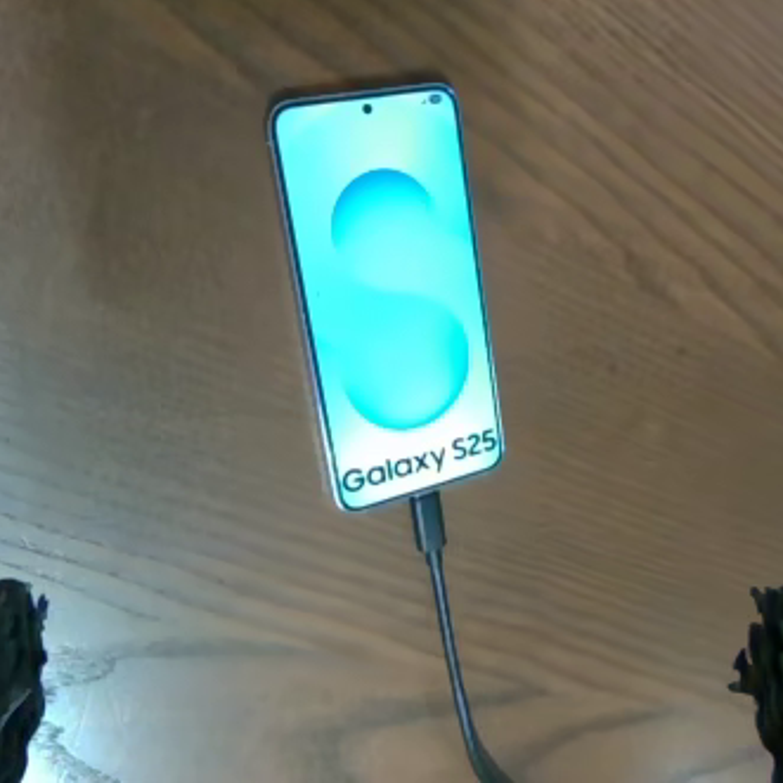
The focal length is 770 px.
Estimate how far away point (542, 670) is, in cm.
33.6
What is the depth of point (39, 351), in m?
0.24
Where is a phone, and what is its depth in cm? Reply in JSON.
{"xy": [374, 195], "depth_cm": 26.7}
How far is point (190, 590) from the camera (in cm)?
26.7
